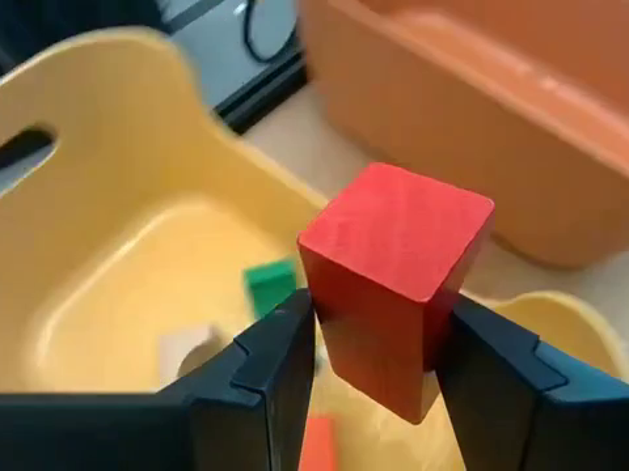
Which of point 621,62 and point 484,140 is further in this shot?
point 621,62

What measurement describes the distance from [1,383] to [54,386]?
0.024m

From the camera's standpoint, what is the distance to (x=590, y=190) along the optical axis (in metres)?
0.186

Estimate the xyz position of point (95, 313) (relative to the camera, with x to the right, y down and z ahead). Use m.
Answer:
(-0.132, 0.047, 0.259)

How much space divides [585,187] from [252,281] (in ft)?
0.566

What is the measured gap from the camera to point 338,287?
0.082 meters

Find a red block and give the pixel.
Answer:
[396,267]

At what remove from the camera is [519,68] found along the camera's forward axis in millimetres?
340

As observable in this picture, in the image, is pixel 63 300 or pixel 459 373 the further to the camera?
pixel 63 300

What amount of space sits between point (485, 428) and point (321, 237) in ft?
0.151

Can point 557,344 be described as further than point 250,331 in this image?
Yes

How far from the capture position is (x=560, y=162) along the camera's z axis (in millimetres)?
186

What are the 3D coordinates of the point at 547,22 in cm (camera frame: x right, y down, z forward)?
(17.7, -16.2, 31.5)

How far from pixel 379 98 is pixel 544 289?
0.523 feet

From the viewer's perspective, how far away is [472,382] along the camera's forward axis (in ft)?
0.261

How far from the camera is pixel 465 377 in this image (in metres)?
0.083

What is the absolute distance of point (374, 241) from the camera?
78 mm

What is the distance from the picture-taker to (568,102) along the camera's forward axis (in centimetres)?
32.6
